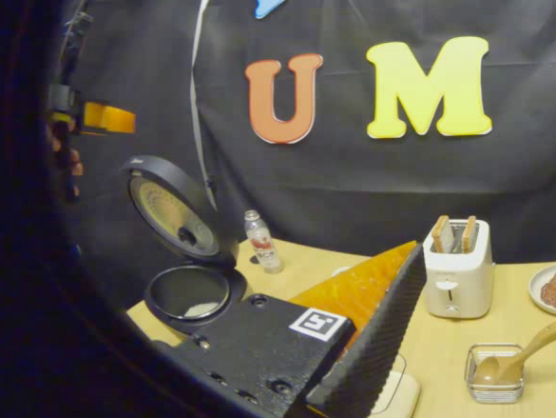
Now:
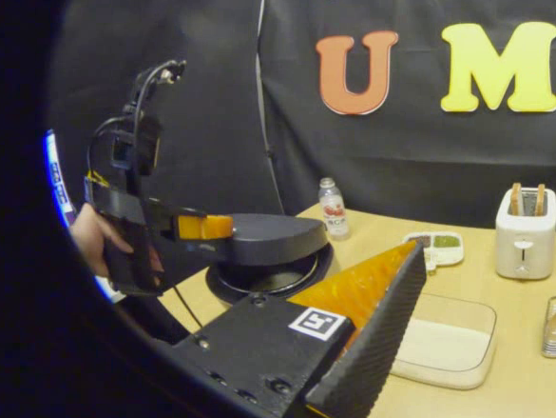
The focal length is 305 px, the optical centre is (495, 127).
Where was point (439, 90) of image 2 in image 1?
[365, 116]
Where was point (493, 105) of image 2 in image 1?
[422, 129]
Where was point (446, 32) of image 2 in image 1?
[371, 53]
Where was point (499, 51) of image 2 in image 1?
[426, 71]
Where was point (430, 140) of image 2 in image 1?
[360, 169]
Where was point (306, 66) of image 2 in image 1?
[237, 92]
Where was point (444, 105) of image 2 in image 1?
[370, 131]
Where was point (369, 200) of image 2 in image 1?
[303, 232]
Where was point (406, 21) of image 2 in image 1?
[331, 42]
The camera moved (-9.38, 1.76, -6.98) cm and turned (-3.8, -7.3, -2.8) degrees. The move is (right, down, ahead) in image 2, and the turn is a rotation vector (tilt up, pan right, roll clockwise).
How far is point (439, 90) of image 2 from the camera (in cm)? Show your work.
Match in image 1: (365, 116)
Lens distortion: too large to triangulate
Depth by eye ≈ 93.9 cm
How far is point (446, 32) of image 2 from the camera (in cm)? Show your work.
Match in image 1: (371, 53)
Lens distortion: too large to triangulate
Depth by eye ≈ 92.7 cm
